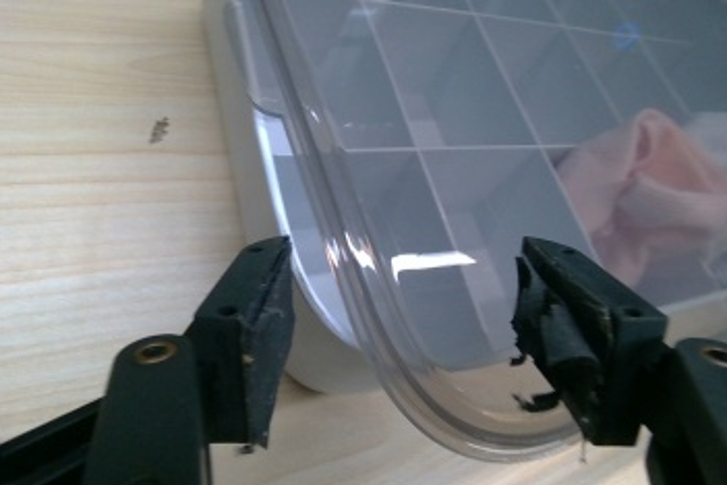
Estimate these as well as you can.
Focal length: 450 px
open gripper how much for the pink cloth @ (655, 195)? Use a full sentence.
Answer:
A gripper closing on the pink cloth @ (655, 195) needs an opening of about 5.6cm.
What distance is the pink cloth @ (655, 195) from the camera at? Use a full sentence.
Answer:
The estimated depth of the pink cloth @ (655, 195) from the camera is 17.4cm.
